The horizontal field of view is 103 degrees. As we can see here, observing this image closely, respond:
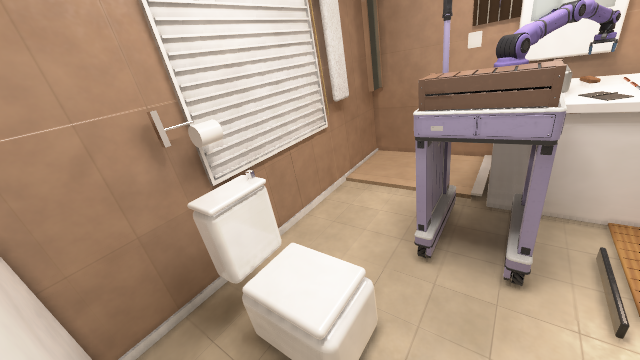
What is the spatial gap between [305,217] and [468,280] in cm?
134.0

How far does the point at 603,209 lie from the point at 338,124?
206.1 centimetres

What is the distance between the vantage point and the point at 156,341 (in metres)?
1.457

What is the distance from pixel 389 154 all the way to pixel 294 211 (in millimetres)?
1594

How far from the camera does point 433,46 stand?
8.568 feet

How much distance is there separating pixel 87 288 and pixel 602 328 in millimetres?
2324

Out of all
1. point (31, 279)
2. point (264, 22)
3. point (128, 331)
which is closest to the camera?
point (31, 279)

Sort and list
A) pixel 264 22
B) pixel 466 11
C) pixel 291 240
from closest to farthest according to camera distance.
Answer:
pixel 264 22 < pixel 291 240 < pixel 466 11

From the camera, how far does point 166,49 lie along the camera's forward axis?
132.6 cm

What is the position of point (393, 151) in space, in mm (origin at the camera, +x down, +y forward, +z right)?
(-369, 3345, 951)

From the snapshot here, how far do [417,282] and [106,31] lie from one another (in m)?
2.001

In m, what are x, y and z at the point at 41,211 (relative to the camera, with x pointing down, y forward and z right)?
(0.128, 1.047, -1.128)

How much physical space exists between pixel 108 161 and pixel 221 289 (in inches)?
40.53

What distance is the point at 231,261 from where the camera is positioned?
4.044 ft

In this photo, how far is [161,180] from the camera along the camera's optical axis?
4.568 ft

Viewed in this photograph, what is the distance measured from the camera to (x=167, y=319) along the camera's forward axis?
1510 mm

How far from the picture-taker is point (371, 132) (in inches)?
130.53

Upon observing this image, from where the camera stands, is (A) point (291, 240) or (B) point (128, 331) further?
(A) point (291, 240)

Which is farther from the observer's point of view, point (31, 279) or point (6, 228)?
point (31, 279)

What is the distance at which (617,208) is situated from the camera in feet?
5.221

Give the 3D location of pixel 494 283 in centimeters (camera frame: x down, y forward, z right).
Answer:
(57.1, 142.6, 96.2)

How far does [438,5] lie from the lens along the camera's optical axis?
244.5 centimetres
